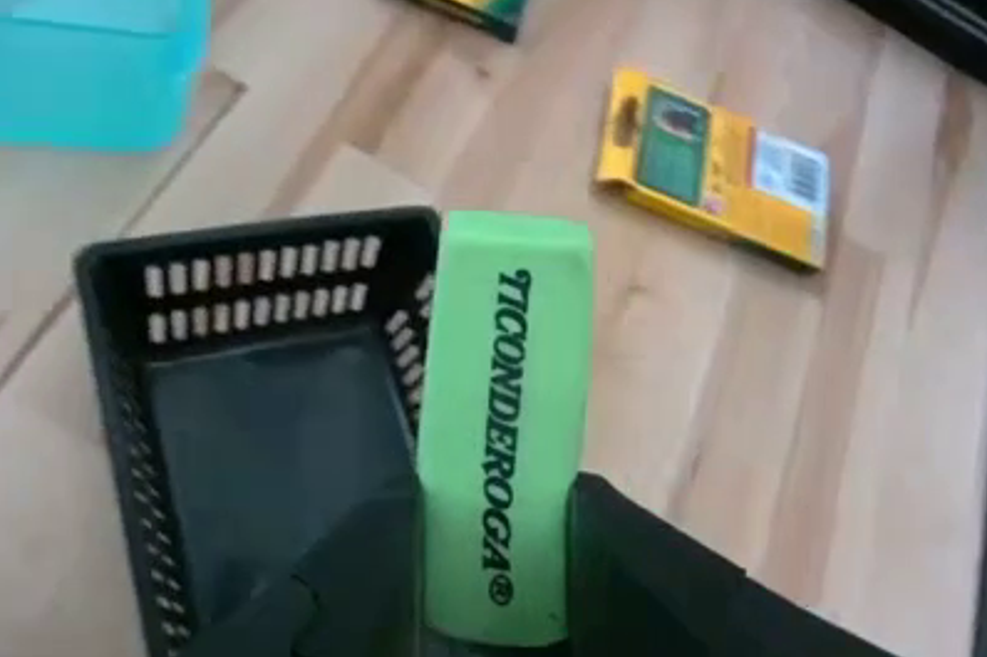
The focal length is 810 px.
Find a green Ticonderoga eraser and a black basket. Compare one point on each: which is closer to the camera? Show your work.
Green Ticonderoga eraser: pixel (512, 306), depth ≈ 10.7 cm
Black basket: pixel (251, 321), depth ≈ 27.2 cm
Depths: 10.7 < 27.2
Closer: green Ticonderoga eraser
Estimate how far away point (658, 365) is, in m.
0.33
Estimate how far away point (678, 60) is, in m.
0.40
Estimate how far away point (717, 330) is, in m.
0.34
